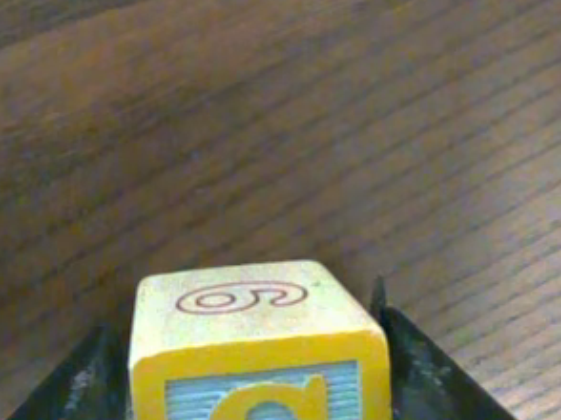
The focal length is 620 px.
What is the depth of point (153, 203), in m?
0.10
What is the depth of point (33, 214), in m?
0.10
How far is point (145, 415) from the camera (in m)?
0.07
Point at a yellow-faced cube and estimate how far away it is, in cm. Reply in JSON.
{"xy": [260, 348], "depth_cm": 7.4}
